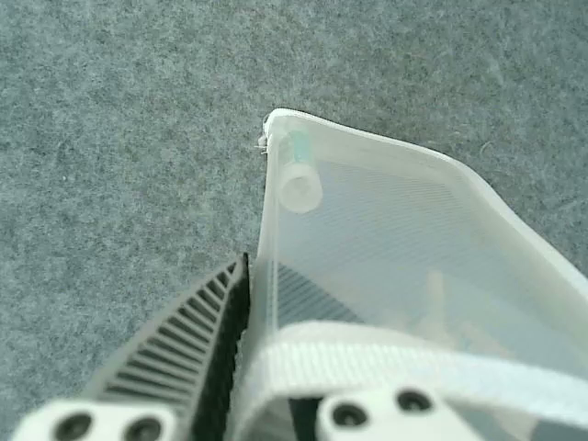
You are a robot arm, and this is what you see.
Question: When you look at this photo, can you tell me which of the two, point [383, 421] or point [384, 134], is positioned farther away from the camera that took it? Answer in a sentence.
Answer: Point [384, 134] is deeper.

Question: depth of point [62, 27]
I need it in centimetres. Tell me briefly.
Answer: 24.1 centimeters, roughly.

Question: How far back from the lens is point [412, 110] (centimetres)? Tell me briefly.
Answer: Depth: 30.7 centimeters.

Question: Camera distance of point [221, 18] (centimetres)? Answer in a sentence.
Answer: It's about 26.8 centimeters away.

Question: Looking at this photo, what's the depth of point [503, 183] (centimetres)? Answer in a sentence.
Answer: The depth is 33.0 centimeters.

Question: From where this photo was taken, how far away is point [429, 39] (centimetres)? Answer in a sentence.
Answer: That's 31.4 centimeters.

